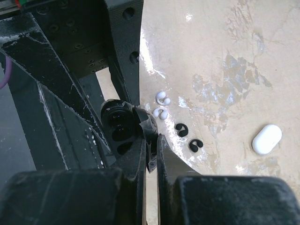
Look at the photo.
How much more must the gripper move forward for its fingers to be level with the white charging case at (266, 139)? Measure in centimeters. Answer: Around 11.1 cm
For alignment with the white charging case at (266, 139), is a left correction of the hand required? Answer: No
